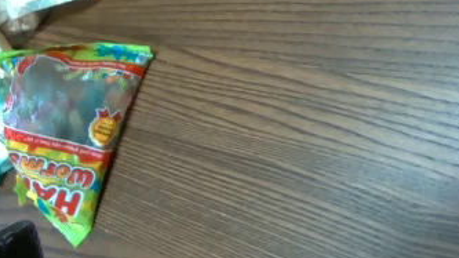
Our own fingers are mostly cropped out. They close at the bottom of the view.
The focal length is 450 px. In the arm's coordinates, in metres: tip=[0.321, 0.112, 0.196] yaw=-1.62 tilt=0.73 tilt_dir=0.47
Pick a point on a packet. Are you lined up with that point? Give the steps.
Packet: pixel (70, 84)
Where the gripper would land if it went straight down: (389, 196)
Gap right in the image ≈ -0.242 m
Gap up in the image ≈ 0.081 m
Image right, in the arm's axes = (cos(yaw), sin(yaw)) = (cos(-1.62), sin(-1.62)) = (-0.049, -0.999)
Image up, in the arm's axes = (-sin(yaw), cos(yaw)) = (0.999, -0.049)
Move = gap right × image right + gap up × image up = -0.242 × (-0.049, -0.999) + 0.081 × (0.999, -0.049) = (0.093, 0.238) m
Target = tip + move = (0.321, 0.112) + (0.093, 0.238) = (0.414, 0.350) m
Distance to move = √(0.093² + 0.238²) = 0.256 m
Lined up (within 0.02 m)? 0.256 ≥ 0.02, so no
